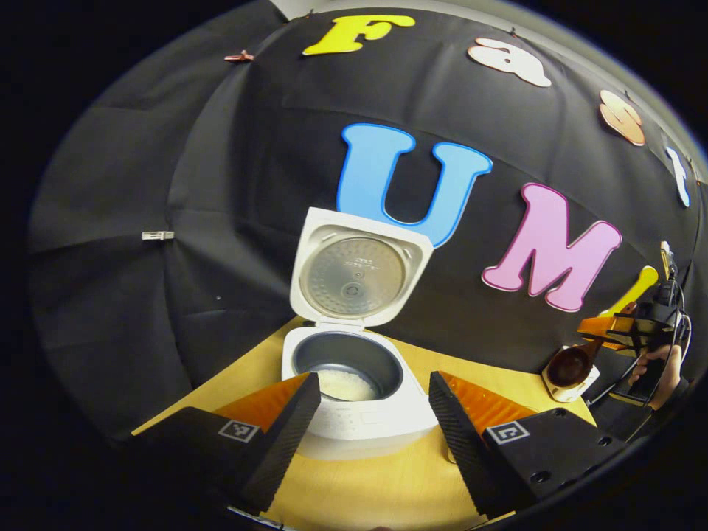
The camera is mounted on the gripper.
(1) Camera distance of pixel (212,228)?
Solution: Approx. 62 centimetres.
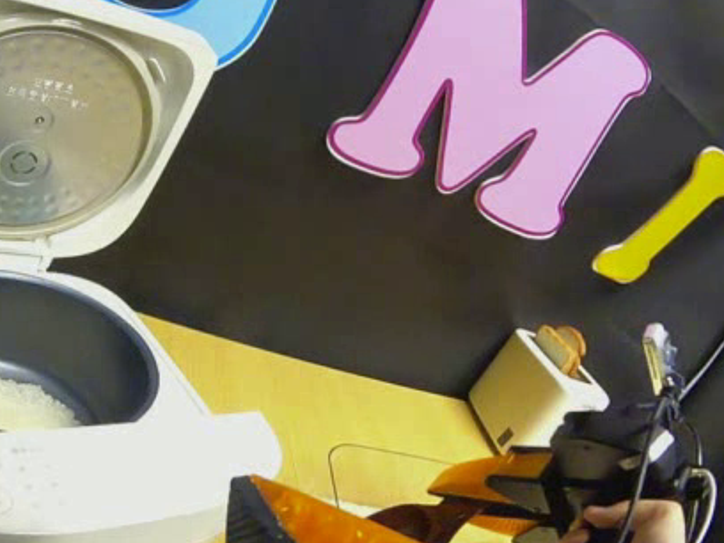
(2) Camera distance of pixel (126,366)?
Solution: Approx. 41 centimetres.
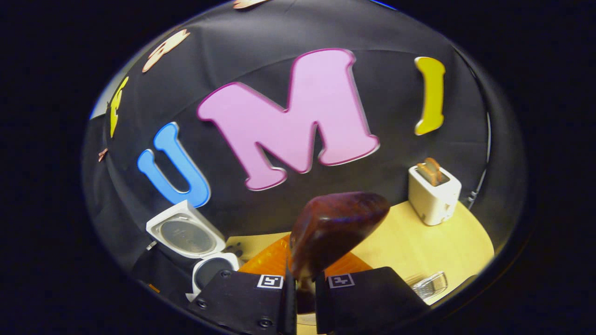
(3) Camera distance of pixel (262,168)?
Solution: Approx. 35 centimetres.
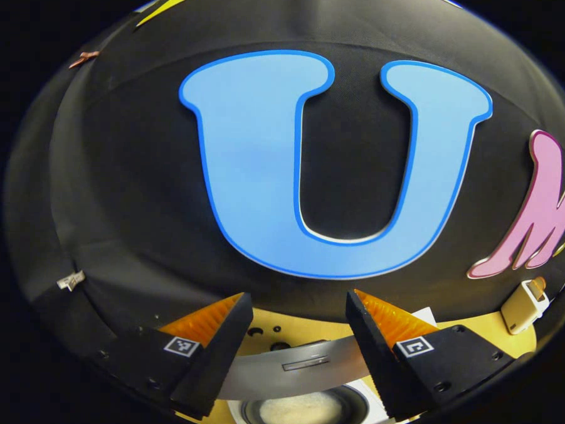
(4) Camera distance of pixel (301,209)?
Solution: Approx. 23 centimetres.
